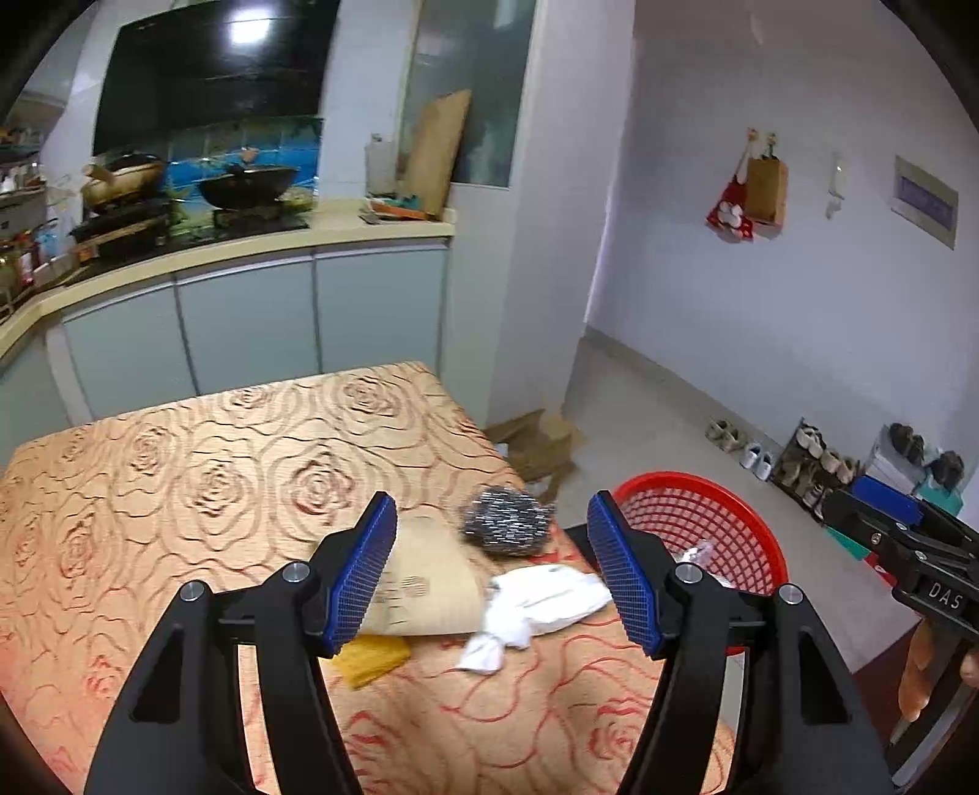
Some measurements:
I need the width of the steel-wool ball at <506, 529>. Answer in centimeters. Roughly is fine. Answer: around 6 cm
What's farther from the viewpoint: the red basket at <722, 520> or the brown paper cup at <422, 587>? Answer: the red basket
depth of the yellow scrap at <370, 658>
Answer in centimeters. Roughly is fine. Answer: around 17 cm
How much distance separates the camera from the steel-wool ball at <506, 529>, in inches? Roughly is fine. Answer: around 9 in
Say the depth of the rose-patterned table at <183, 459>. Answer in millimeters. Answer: around 273 mm
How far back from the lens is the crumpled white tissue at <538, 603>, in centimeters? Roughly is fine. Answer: around 20 cm
